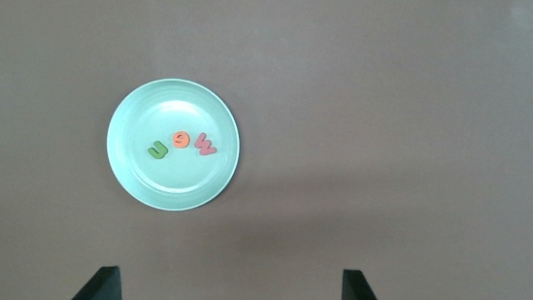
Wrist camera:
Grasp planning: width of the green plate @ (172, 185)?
Approx. 199 millimetres

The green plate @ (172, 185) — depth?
Approx. 586 millimetres

